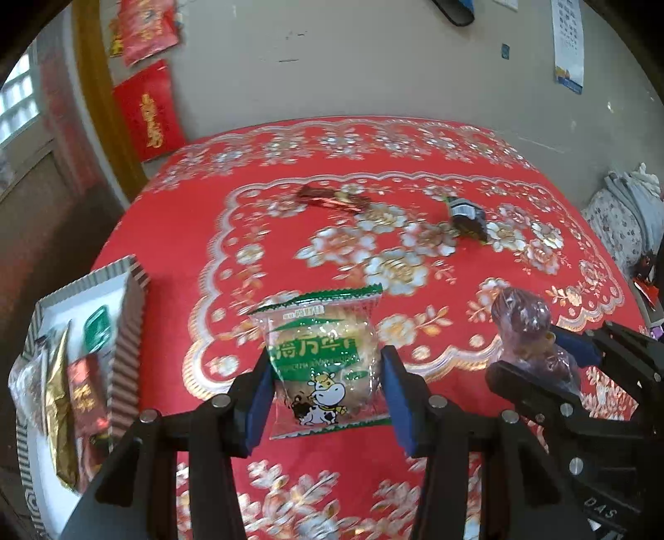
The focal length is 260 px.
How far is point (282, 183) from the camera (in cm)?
32.0
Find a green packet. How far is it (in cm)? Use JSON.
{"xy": [321, 338], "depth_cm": 10.6}
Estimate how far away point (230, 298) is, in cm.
21.2
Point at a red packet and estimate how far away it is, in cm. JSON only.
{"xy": [162, 133], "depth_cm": 45.8}
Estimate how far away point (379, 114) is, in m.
0.513
